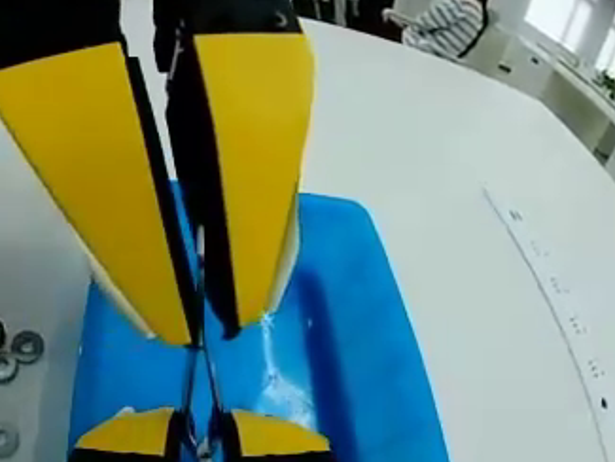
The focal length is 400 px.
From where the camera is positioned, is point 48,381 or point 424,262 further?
point 424,262

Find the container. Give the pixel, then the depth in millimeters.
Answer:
(368, 339), 170 millimeters

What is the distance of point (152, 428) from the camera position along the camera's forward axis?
86 mm

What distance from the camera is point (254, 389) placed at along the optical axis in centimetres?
16.6

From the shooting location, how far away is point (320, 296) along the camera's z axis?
0.687ft

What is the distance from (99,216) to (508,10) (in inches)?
178.43

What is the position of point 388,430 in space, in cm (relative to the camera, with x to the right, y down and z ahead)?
(3.6, 7.7, 14.4)

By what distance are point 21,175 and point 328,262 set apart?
0.640ft

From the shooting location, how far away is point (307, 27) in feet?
1.964

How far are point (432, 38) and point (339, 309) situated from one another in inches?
74.46

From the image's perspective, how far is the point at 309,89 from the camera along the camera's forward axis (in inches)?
2.49

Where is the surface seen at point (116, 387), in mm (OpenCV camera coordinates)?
(-75, 65, 140)

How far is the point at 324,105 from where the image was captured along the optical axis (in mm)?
395

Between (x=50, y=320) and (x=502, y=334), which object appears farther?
(x=502, y=334)

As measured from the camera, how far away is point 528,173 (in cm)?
47.4

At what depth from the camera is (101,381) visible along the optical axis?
12.8 centimetres

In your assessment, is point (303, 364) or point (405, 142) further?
point (405, 142)

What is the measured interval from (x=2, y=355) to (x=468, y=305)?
0.271 meters
